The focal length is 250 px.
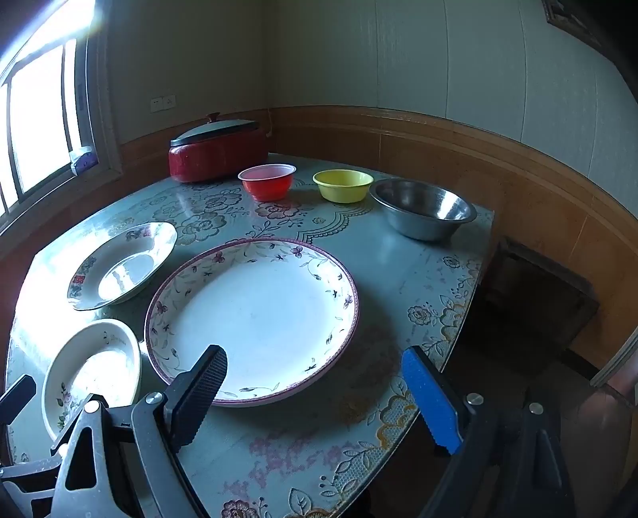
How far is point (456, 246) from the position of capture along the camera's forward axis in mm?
334

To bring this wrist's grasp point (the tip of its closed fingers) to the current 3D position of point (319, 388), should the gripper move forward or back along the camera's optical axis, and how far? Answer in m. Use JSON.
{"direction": "forward", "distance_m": 0.051}

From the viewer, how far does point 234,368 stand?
186 mm

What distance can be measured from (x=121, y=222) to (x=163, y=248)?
0.332 m

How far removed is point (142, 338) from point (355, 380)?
22.1 cm

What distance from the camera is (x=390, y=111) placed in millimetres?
1034

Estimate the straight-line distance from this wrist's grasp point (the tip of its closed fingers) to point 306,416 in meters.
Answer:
0.074

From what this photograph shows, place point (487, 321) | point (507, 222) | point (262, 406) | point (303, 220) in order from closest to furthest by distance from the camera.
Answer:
point (262, 406)
point (303, 220)
point (507, 222)
point (487, 321)

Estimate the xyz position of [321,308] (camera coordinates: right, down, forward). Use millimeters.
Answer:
(7, 29, 234)

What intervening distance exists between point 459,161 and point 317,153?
916 millimetres

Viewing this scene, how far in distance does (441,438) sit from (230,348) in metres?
0.182

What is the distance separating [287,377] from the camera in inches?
6.94

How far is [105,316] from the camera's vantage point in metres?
0.234

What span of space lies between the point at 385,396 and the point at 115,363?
0.254m

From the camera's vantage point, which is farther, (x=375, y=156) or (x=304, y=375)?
(x=375, y=156)

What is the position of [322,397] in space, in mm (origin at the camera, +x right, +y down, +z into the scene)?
(7, 93, 174)

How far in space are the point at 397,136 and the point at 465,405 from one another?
136.0cm

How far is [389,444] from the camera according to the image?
140mm

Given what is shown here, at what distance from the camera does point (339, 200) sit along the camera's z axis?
434 millimetres

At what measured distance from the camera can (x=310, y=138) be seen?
145.9 centimetres

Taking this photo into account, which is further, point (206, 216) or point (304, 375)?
point (206, 216)

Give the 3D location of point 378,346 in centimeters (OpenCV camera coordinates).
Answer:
(5.8, 6.1, 20.9)

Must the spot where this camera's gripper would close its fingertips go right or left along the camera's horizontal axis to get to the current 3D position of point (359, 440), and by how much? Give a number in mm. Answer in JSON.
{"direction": "right", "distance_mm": 31}

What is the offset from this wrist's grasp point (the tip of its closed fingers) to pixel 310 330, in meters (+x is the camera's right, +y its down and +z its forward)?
(-0.004, 0.010, 0.087)

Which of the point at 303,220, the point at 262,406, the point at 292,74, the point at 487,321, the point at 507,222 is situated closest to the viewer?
the point at 262,406

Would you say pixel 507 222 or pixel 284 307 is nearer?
pixel 284 307

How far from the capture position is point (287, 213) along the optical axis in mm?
421
